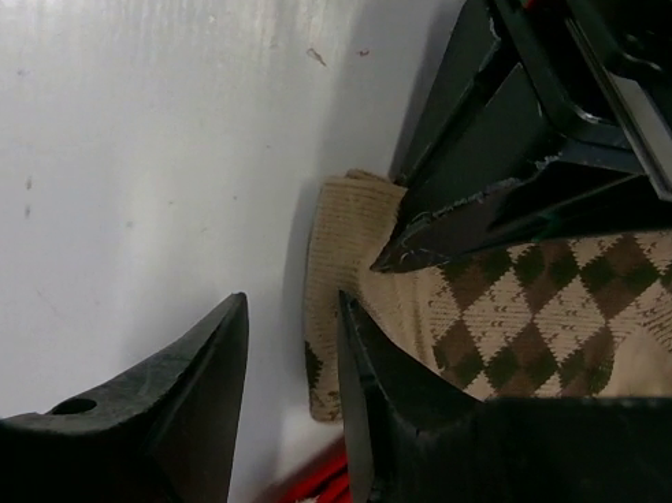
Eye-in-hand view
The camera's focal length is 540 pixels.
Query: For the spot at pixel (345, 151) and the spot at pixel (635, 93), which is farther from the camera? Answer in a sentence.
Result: Comparing the spot at pixel (345, 151) with the spot at pixel (635, 93), the object at greater depth is the spot at pixel (345, 151).
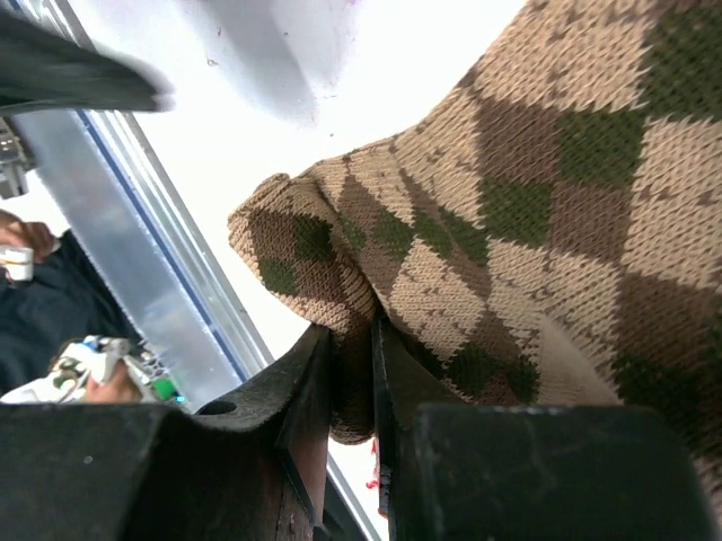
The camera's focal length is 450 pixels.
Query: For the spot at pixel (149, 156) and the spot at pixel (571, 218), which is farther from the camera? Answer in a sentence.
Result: Comparing the spot at pixel (149, 156) with the spot at pixel (571, 218), the object at greater depth is the spot at pixel (149, 156).
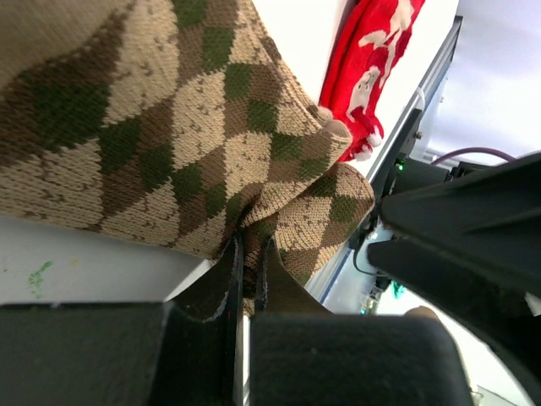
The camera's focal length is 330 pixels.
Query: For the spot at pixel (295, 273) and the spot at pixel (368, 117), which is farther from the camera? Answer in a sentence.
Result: Comparing the spot at pixel (295, 273) with the spot at pixel (368, 117), the object at greater depth is the spot at pixel (368, 117).
